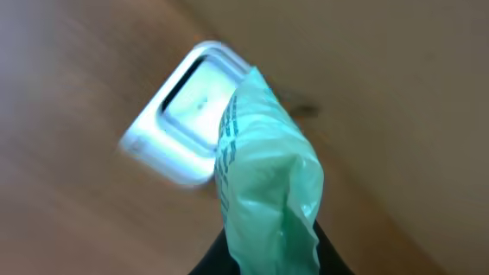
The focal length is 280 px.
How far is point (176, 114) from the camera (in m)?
0.255
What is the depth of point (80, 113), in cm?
27.1
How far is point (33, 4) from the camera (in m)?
0.268
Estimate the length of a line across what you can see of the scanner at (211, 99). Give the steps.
Real size ≈ 14.4 cm
Edges: (156, 170), (242, 61)
Size in the image = sqrt((242 - 156)^2 + (170 - 61)^2) = 139 px
